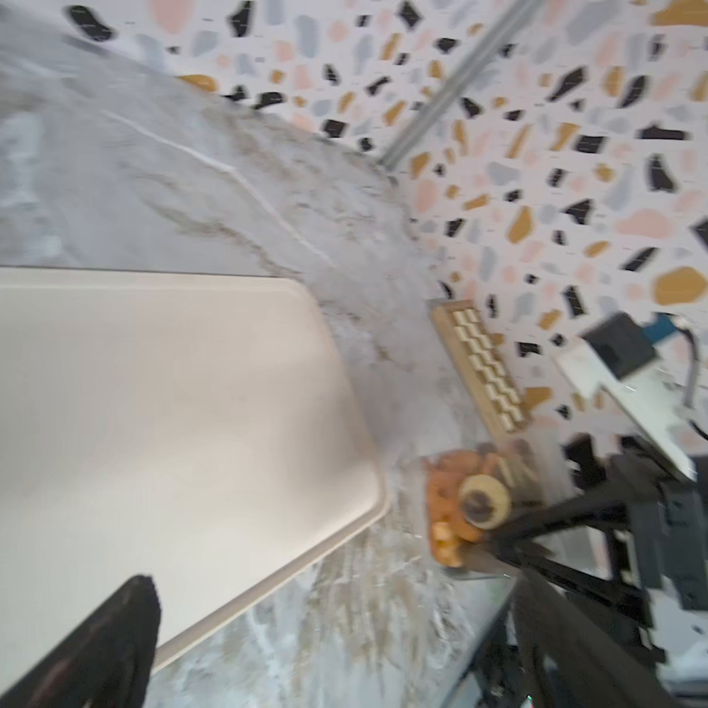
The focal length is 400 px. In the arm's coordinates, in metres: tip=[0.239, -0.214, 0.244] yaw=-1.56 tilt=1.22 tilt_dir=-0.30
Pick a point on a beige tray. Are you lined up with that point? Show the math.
Beige tray: at (62, 431)
Going straight down, the gripper lands at: (88, 646)
Error right in the image ≈ -0.056 m
Error up in the image ≈ 0.112 m
Image right, in the arm's axes = (cos(yaw), sin(yaw)) = (cos(-1.56), sin(-1.56)) = (0.011, -1.000)
Image up, in the arm's axes = (-sin(yaw), cos(yaw)) = (1.000, 0.011)
Move = error right × image right + error up × image up = -0.056 × (0.011, -1.000) + 0.112 × (1.000, 0.011) = (0.111, 0.057) m
New position = tip + move = (0.239, -0.214) + (0.111, 0.057) = (0.350, -0.157) m
Distance to move = √(0.111² + 0.057²) = 0.125 m
Lined up (within 0.02 m)? 0.125 ≥ 0.02, so no
